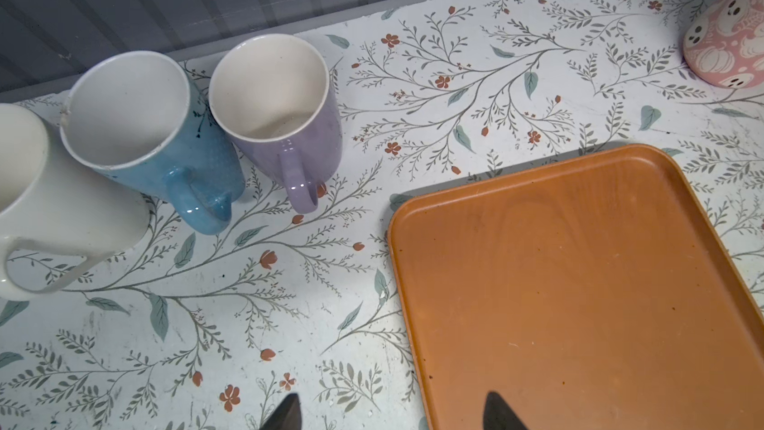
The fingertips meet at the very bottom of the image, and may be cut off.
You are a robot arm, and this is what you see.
Prompt: Lining up with the purple mug — what's the left/right and up/down move for the gripper?
Response: left: 10.2 cm, up: 7.2 cm

